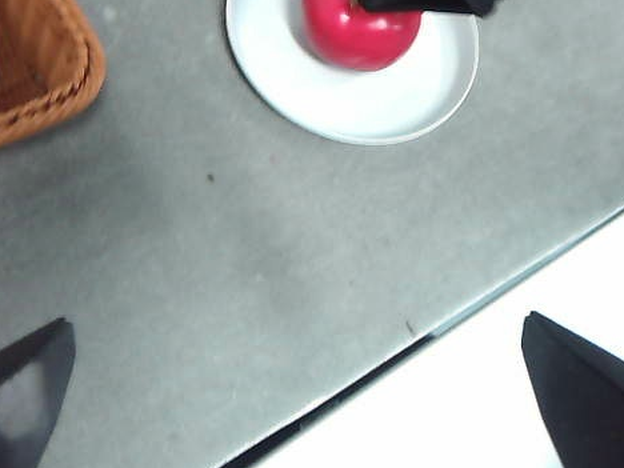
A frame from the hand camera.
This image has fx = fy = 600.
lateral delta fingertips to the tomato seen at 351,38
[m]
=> 0.032 m to the right
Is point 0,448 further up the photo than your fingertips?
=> nope
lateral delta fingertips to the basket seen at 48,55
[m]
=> 0.149 m to the left
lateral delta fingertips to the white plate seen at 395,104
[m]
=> 0.067 m to the right
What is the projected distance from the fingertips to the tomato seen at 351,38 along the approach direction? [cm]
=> 30.0 cm
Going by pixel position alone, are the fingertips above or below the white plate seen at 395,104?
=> below
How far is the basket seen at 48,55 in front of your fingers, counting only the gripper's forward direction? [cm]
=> 25.5 cm
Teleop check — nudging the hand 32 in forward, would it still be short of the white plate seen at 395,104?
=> nope
